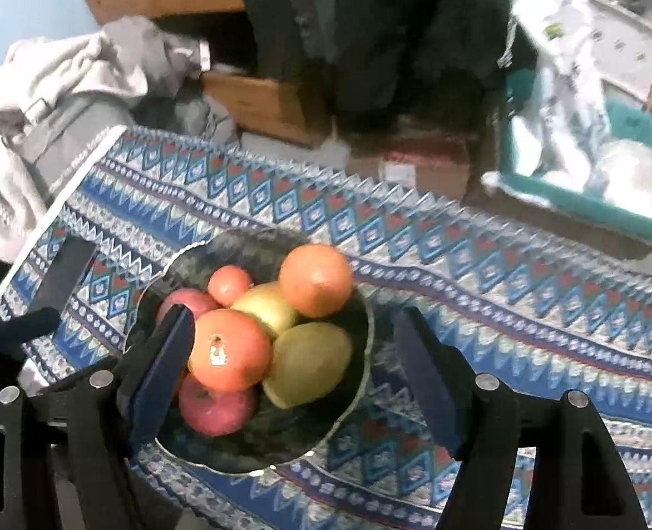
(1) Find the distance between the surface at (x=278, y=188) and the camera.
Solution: about 41.0 cm
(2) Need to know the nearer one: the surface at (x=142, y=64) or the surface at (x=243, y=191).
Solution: the surface at (x=243, y=191)
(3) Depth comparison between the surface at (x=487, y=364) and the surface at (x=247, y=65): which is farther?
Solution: the surface at (x=247, y=65)
